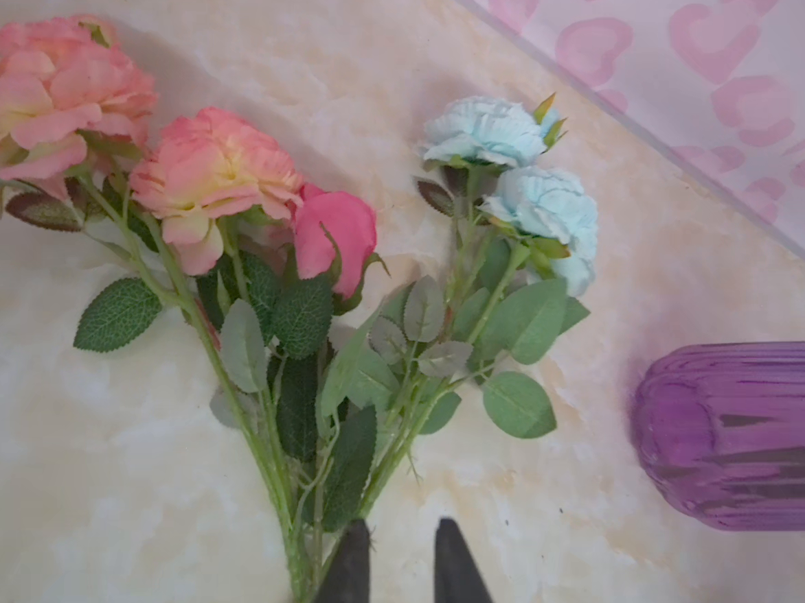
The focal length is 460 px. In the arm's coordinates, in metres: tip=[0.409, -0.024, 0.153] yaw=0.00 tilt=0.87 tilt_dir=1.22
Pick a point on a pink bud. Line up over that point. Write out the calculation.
Pink bud: pixel (334, 229)
Spot straight below the gripper: (283, 499)
Gap right in the image ≈ 0.010 m
Gap up in the image ≈ 0.113 m
Image right, in the arm's axes = (cos(yaw), sin(yaw)) = (cos(0.00), sin(0.00)) = (1.000, 0.000)
Image up, in the arm's axes = (-sin(yaw), cos(yaw)) = (0.000, 1.000)
Move = gap right × image right + gap up × image up = 0.010 × (1.000, 0.000) + 0.113 × (0.000, 1.000) = (0.010, 0.113) m
Target = tip + move = (0.409, -0.024) + (0.010, 0.113) = (0.419, 0.089) m
Distance to move = √(0.010² + 0.113²) = 0.113 m
Lined up before the move (within 0.02 m)? 0.113 ≥ 0.02, so no
